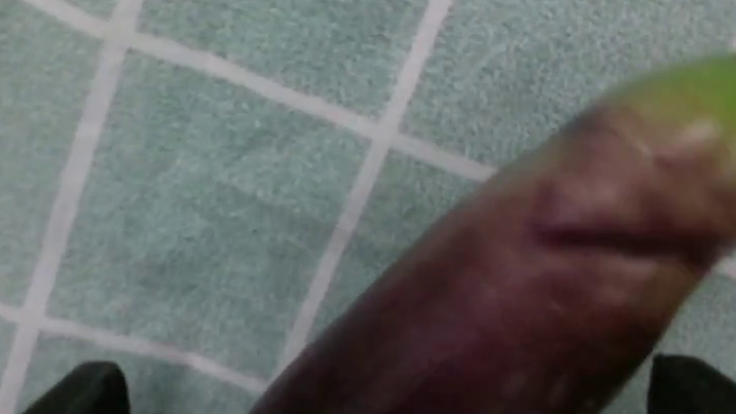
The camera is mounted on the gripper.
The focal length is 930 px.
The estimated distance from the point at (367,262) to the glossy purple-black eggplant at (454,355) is 4.1 centimetres.
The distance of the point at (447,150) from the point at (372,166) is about 1.2 centimetres.
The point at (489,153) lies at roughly 13.9 centimetres from the camera.
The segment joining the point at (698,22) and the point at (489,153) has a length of 3.4 centimetres.
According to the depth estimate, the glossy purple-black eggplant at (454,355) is 10.8 centimetres from the camera.
